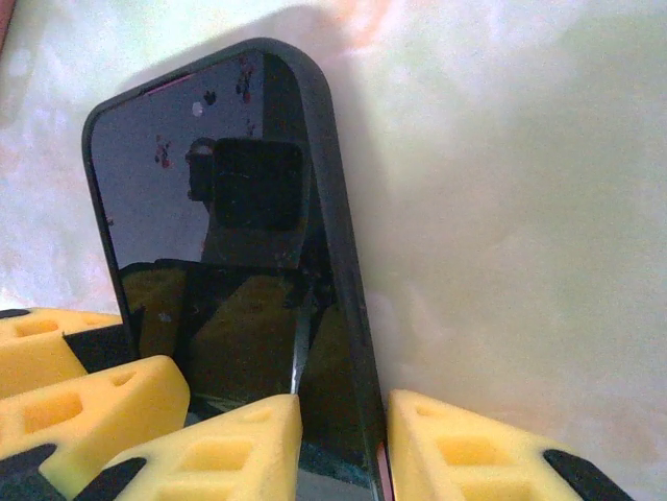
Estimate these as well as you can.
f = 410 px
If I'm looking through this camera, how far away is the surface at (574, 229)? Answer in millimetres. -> About 72 millimetres.
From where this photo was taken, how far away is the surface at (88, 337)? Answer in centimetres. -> 11.5 centimetres from the camera.
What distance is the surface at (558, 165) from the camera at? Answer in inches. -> Roughly 2.8 inches.
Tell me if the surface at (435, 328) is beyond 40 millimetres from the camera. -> Yes
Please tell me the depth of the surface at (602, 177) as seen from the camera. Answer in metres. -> Estimated at 0.068 metres.
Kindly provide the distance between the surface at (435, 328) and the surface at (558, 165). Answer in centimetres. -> My estimate is 3.9 centimetres.
